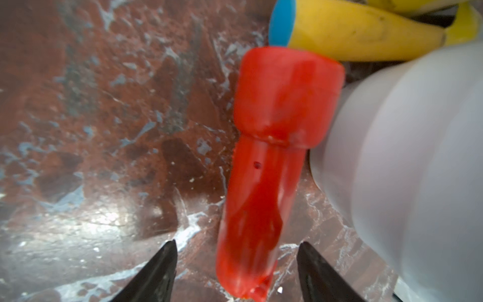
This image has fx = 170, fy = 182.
[request] Which side edge, left or right, would the white vase at pixel (405, 156) leave the frame through if it took the shortest horizontal path out?
[A] left
[B] right
[reply] B
[request] Where, right or left, would the yellow banana-shaped toy at pixel (353, 29) be in a top-bottom flipped copy of the picture?
[A] left
[B] right
[reply] B
